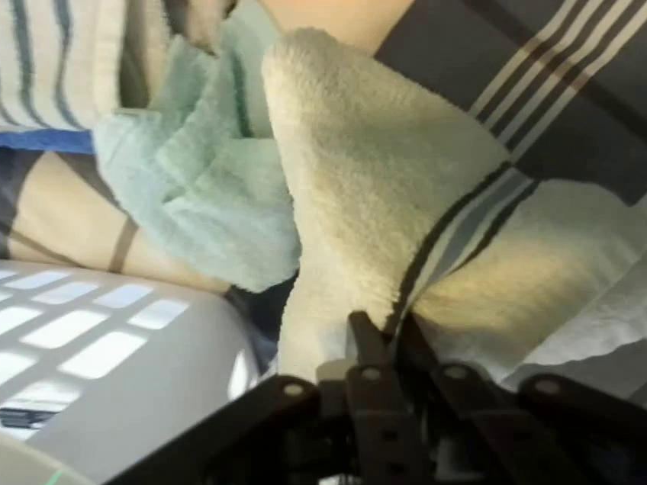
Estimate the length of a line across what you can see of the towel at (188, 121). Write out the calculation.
Physical size ≈ 14.9 cm
Endpoints: (179, 37), (205, 273)
Size in the image = √((205 - 179)² + (273 - 37)²) = 237 px
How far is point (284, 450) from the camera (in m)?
0.118
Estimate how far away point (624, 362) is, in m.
0.339
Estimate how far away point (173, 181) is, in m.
0.323
